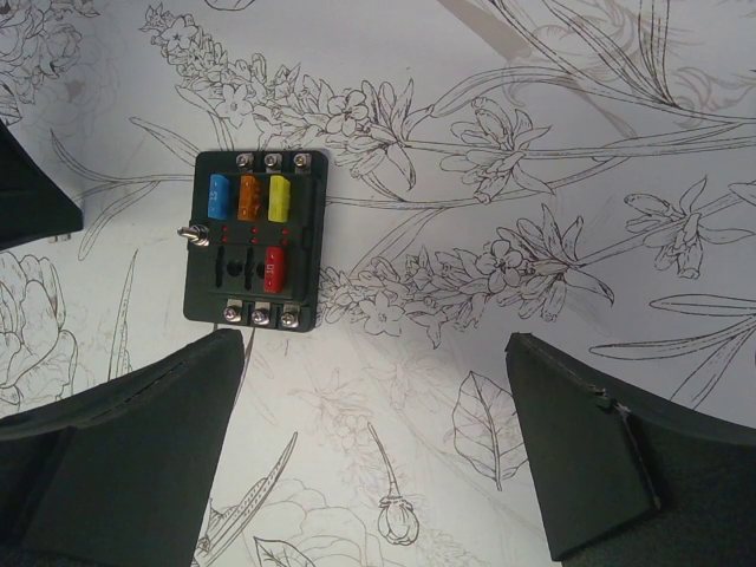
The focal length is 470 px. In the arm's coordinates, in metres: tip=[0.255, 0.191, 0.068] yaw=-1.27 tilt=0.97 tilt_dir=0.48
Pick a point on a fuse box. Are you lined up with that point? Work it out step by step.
Fuse box: pixel (253, 233)
Going straight down, the gripper lands at: (404, 335)
Gap right in the picture ≈ -0.064 m
Gap up in the picture ≈ 0.046 m
Picture right, in the arm's axes = (cos(yaw), sin(yaw)) = (cos(-1.27), sin(-1.27)) = (0.296, -0.955)
Picture up, in the arm's axes = (-sin(yaw), cos(yaw)) = (0.955, 0.296)
Move = gap right · picture right + gap up · picture up = -0.064 · (0.296, -0.955) + 0.046 · (0.955, 0.296) = (0.025, 0.075) m
Target = tip + move = (0.255, 0.191) + (0.025, 0.075) = (0.280, 0.266) m
Distance to move = √(0.025² + 0.075²) = 0.079 m
Lined up (within 0.02 m)? 0.079 ≥ 0.02, so no
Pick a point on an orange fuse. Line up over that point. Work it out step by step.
Orange fuse: pixel (251, 186)
Going straight down, the gripper lands at: (404, 335)
Gap right in the picture ≈ -0.061 m
Gap up in the picture ≈ 0.065 m
Picture right, in the arm's axes = (cos(yaw), sin(yaw)) = (cos(-1.27), sin(-1.27)) = (0.296, -0.955)
Picture up, in the arm's axes = (-sin(yaw), cos(yaw)) = (0.955, 0.296)
Move = gap right · picture right + gap up · picture up = -0.061 · (0.296, -0.955) + 0.065 · (0.955, 0.296) = (0.044, 0.077) m
Target = tip + move = (0.255, 0.191) + (0.044, 0.077) = (0.299, 0.268) m
Distance to move = √(0.044² + 0.077²) = 0.089 m
Lined up to begin with (within 0.02 m)? 0.089 ≥ 0.02, so no
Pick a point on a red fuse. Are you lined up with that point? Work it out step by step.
Red fuse: pixel (274, 254)
Going straight down, the gripper lands at: (404, 335)
Gap right in the picture ≈ -0.049 m
Gap up in the picture ≈ 0.034 m
Picture right, in the arm's axes = (cos(yaw), sin(yaw)) = (cos(-1.27), sin(-1.27)) = (0.296, -0.955)
Picture up, in the arm's axes = (-sin(yaw), cos(yaw)) = (0.955, 0.296)
Move = gap right · picture right + gap up · picture up = -0.049 · (0.296, -0.955) + 0.034 · (0.955, 0.296) = (0.018, 0.057) m
Target = tip + move = (0.255, 0.191) + (0.018, 0.057) = (0.273, 0.248) m
Distance to move = √(0.018² + 0.057²) = 0.060 m
Lined up (within 0.02 m)? 0.060 ≥ 0.02, so no
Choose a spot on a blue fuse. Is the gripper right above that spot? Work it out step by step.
Blue fuse: pixel (219, 201)
Going straight down, the gripper lands at: (404, 335)
Gap right in the picture ≈ -0.077 m
Gap up in the picture ≈ 0.059 m
Picture right, in the arm's axes = (cos(yaw), sin(yaw)) = (cos(-1.27), sin(-1.27)) = (0.296, -0.955)
Picture up, in the arm's axes = (-sin(yaw), cos(yaw)) = (0.955, 0.296)
Move = gap right · picture right + gap up · picture up = -0.077 · (0.296, -0.955) + 0.059 · (0.955, 0.296) = (0.034, 0.091) m
Target = tip + move = (0.255, 0.191) + (0.034, 0.091) = (0.289, 0.282) m
Distance to move = √(0.034² + 0.091²) = 0.097 m
Lined up (within 0.02 m)? 0.097 ≥ 0.02, so no
